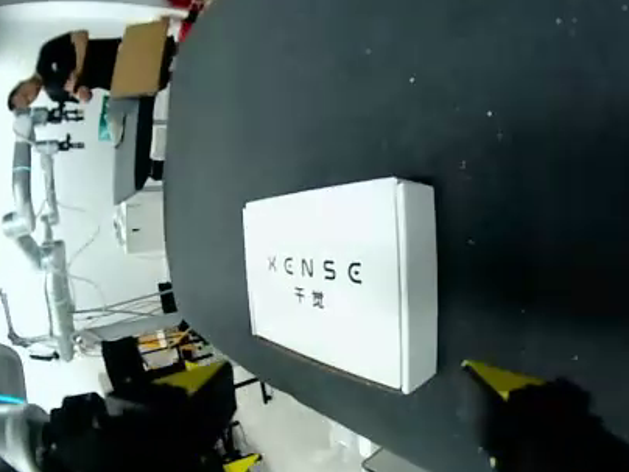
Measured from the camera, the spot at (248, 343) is 0.461 m away.
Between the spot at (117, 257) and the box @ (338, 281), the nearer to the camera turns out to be the box @ (338, 281).
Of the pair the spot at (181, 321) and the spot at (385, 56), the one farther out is the spot at (181, 321).
